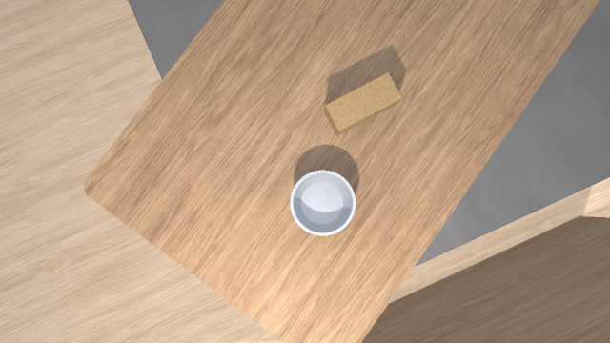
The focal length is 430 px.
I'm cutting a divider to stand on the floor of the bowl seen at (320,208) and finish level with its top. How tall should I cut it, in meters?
0.03 meters
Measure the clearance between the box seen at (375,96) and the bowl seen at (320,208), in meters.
0.05 meters
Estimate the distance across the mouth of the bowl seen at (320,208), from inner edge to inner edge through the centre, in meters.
0.08 meters
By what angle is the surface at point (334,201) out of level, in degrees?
0°
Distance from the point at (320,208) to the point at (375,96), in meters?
0.16 meters
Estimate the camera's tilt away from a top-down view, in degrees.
4°
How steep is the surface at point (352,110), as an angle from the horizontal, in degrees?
0°
